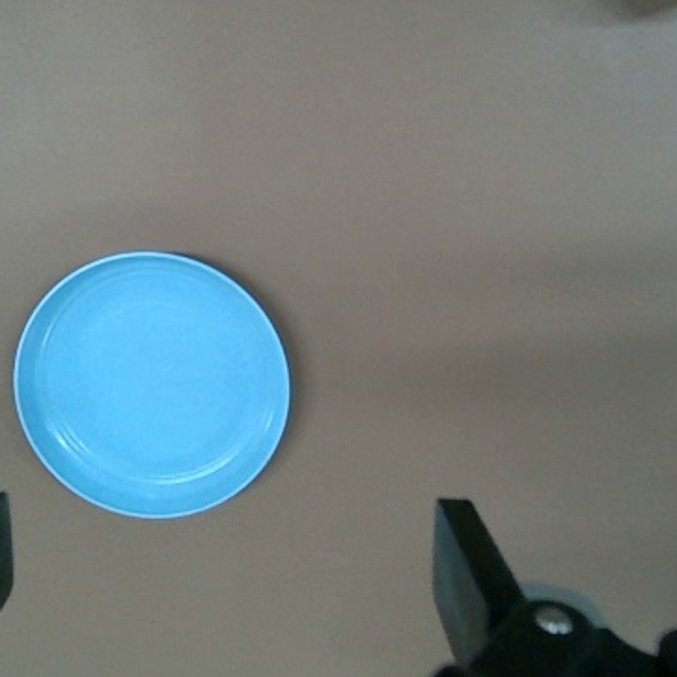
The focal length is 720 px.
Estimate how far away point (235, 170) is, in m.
0.516
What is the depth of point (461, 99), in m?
0.504
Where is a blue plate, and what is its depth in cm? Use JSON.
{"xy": [150, 362], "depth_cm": 53.6}
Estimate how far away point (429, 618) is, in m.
0.563
